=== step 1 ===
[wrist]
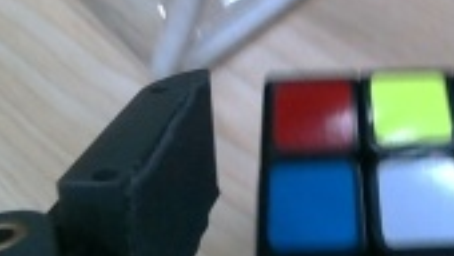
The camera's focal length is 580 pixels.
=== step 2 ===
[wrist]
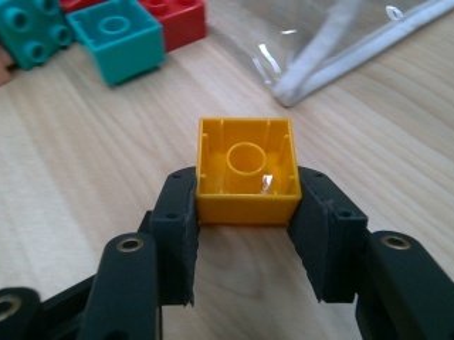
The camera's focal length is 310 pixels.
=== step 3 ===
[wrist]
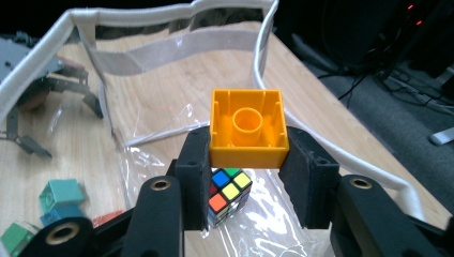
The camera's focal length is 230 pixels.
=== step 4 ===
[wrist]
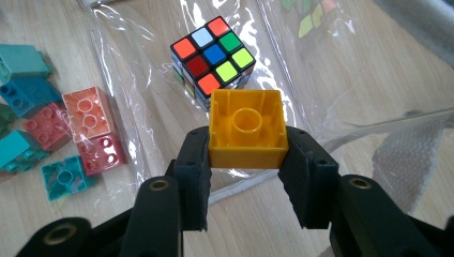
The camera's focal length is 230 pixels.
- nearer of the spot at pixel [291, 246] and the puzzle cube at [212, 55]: the puzzle cube at [212, 55]
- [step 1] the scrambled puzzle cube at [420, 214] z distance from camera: 99 millimetres
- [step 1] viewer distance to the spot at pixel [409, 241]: 97 millimetres
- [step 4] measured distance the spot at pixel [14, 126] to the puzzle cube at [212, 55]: 202 millimetres
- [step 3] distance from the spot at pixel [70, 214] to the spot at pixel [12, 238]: 47 millimetres
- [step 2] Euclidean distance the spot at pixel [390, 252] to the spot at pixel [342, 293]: 17 millimetres
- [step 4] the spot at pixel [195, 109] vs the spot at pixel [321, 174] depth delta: 182 millimetres
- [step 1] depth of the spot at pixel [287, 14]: 195 millimetres
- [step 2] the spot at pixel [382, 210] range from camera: 118 millimetres
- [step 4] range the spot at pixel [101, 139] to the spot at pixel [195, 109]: 95 millimetres
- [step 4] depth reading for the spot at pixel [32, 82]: 213 millimetres
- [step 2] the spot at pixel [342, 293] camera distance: 71 millimetres
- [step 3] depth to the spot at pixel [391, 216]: 53 millimetres
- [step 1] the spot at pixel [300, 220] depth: 102 millimetres
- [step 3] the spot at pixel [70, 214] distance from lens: 252 millimetres
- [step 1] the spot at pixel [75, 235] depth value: 70 millimetres
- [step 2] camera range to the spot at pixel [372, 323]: 63 millimetres
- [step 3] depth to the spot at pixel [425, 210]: 333 millimetres
